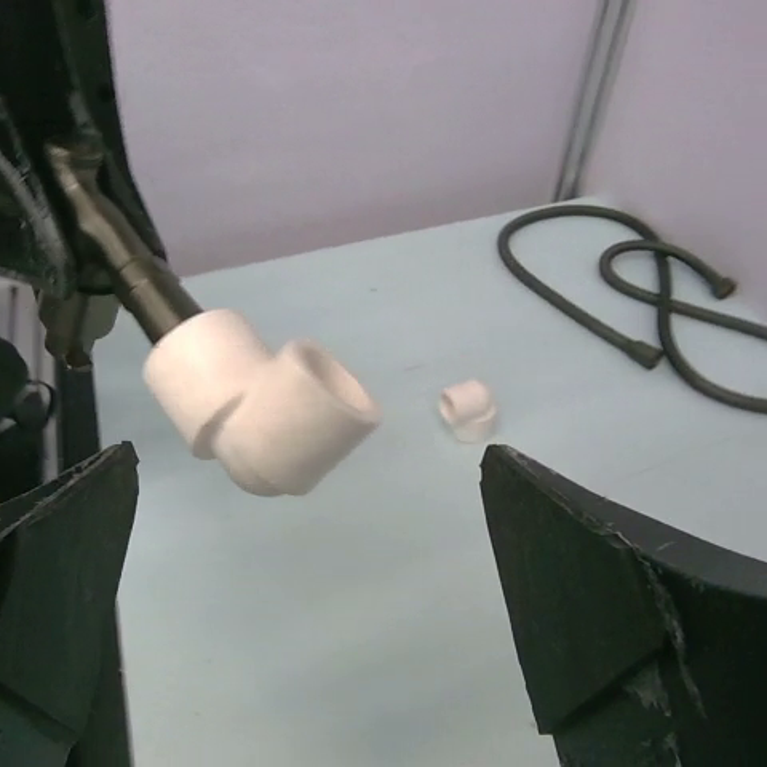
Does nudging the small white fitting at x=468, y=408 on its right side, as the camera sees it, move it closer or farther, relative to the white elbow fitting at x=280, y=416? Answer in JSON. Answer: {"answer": "closer"}
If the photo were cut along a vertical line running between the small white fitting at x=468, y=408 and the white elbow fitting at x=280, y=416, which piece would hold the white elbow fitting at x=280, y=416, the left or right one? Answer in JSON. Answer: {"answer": "left"}
